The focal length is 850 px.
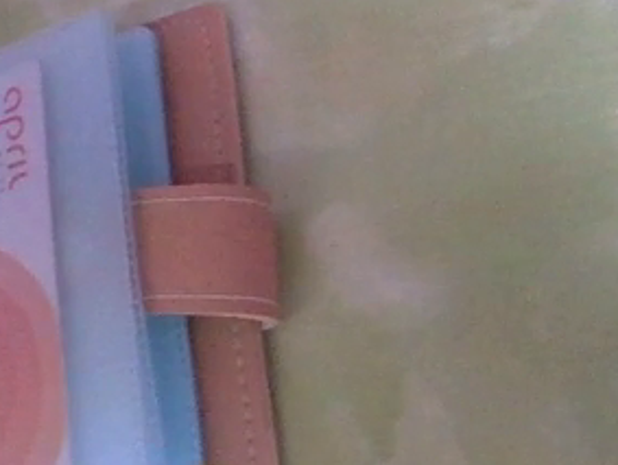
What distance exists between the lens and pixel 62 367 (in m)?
0.14

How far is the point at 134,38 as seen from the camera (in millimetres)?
159

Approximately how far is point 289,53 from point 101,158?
0.04 m

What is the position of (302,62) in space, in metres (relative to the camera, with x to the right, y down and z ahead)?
(-0.001, -0.031, 0.155)

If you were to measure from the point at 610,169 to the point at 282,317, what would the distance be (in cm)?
5.7

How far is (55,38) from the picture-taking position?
0.509ft

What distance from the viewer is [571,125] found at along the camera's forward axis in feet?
0.45

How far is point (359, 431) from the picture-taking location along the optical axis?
0.465 feet

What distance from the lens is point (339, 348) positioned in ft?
0.48

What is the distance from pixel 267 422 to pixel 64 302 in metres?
0.04

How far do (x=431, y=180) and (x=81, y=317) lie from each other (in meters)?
0.06

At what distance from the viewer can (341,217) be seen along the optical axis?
14.8 cm

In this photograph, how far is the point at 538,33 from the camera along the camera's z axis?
0.467 ft

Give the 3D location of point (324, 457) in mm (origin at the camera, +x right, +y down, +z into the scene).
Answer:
(2, 37, 143)

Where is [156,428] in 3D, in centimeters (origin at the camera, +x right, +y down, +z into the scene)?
(-2.5, 3.2, 13.8)

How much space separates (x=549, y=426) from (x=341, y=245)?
42 mm

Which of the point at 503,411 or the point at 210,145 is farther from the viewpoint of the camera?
the point at 210,145

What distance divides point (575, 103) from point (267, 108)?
52 mm

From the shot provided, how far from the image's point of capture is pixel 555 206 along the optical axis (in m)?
0.14
